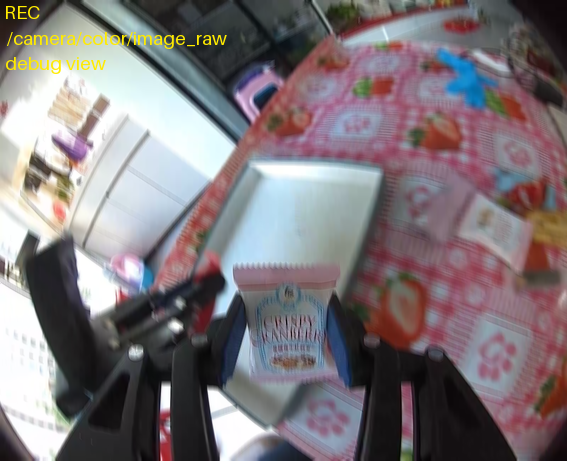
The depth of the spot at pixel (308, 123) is 13.6in.
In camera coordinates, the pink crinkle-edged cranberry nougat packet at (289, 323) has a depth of 4.3in.
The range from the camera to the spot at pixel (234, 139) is 46.8in.
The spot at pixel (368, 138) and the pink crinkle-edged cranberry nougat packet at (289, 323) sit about 10.6in from each other.
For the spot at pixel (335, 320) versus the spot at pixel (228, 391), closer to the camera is the spot at pixel (335, 320).
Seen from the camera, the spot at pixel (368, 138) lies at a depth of 10.4in.
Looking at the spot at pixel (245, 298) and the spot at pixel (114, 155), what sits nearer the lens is the spot at pixel (245, 298).
